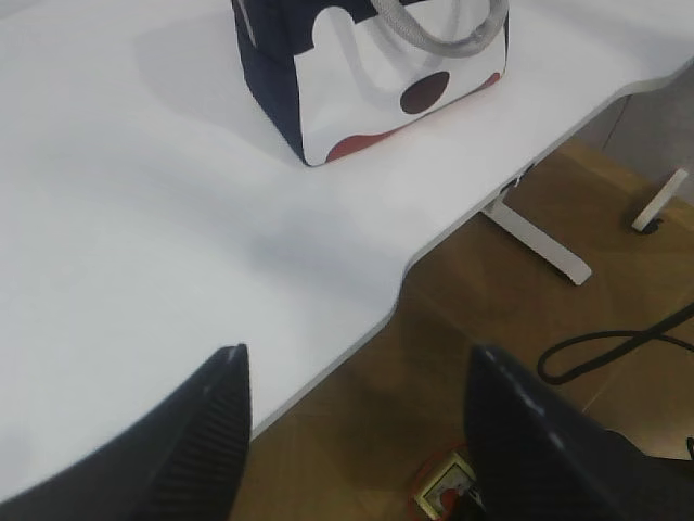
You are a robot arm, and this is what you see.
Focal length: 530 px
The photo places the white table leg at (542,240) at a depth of 1.09 m.
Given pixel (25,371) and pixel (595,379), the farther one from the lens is pixel (595,379).
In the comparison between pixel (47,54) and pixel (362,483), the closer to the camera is pixel (47,54).
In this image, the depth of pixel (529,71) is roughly 0.48 m.
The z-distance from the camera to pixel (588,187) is 1.24 m.
